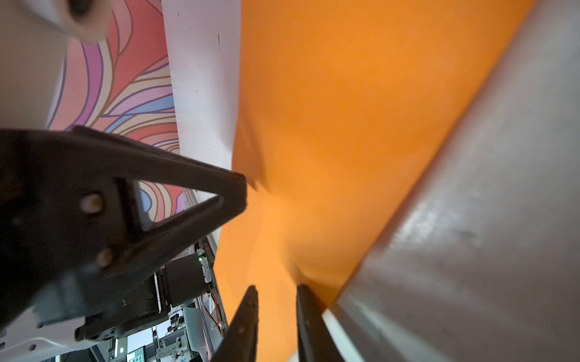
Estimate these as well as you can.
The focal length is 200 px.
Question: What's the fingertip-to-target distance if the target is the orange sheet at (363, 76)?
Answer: 9.0 cm

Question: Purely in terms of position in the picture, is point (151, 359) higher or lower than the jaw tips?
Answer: lower

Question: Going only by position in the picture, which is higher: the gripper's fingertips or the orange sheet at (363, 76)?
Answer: the orange sheet at (363, 76)

